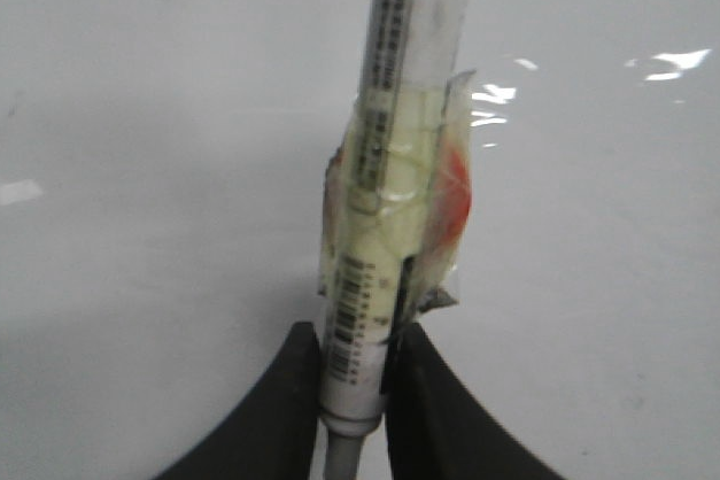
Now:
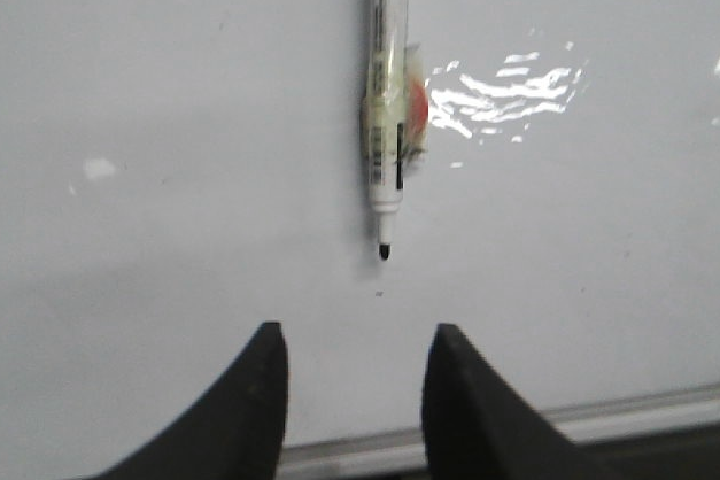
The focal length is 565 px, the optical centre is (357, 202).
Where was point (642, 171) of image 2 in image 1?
[655, 289]
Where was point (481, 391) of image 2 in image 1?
on the gripper
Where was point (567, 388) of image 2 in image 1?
out of view
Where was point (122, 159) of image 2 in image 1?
out of view
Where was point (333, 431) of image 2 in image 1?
out of view
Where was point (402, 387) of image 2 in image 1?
out of view
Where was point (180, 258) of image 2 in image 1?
out of view
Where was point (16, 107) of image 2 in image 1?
out of view
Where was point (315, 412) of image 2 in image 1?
out of view
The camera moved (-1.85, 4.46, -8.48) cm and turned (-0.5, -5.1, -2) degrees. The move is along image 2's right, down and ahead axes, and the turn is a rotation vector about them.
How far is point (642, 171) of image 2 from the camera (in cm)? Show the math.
Same point in image 1: (655, 289)
Lens distortion: small
With the camera's turn undone = (655, 289) rotated by (0.5, 5.1, 2) degrees = (719, 300)
Shift in y = 300 − 171 = 129 px
Pixels from centre = 300 − 202 = 98 px
Depth = (focal length × move down − pixels from centre × move ahead) / shift = (565 × 4.46 − 98 × (-8.48)) / 129 = (2519.9 − (-831.04)) / 129 = 3350.94 / 129 = 26.0 cm
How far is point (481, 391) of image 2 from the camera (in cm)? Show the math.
Same point in image 1: it moves with the camera, so can't triangulate
Estimated depth ≈ 8.7 cm
